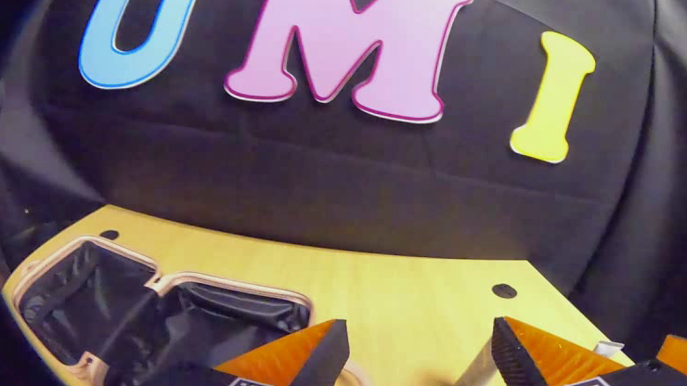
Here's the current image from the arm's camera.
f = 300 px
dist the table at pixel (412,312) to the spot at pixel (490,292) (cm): 17.8
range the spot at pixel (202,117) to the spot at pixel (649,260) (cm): 104.6
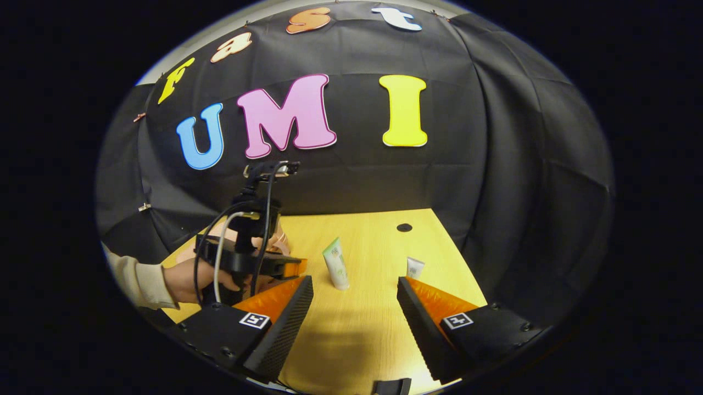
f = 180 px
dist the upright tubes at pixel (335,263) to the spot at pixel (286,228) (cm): 42.3
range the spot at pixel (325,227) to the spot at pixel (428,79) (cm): 76.2
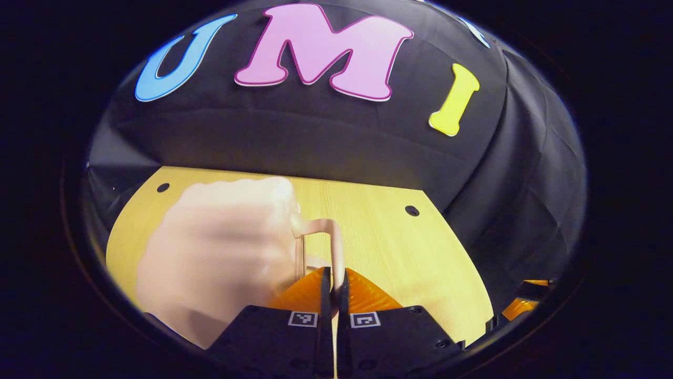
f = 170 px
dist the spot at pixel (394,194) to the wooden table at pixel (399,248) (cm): 25.8
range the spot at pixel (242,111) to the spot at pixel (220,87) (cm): 9.9
